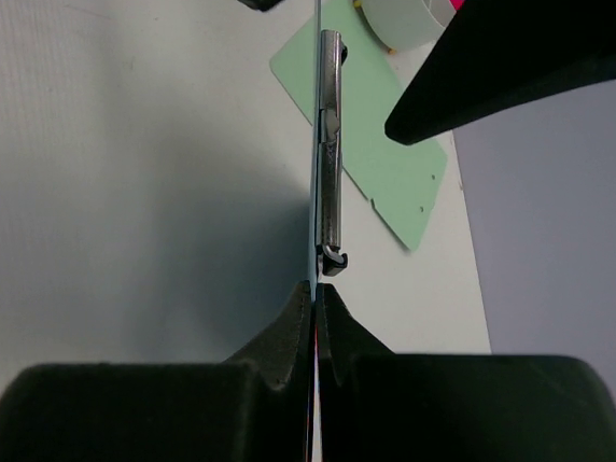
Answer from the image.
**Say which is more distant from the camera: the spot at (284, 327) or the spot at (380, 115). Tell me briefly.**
The spot at (380, 115), I'd say.

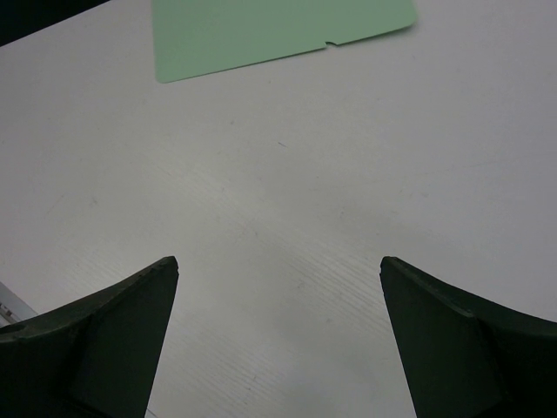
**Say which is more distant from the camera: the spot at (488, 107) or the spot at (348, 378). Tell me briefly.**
The spot at (488, 107), I'd say.

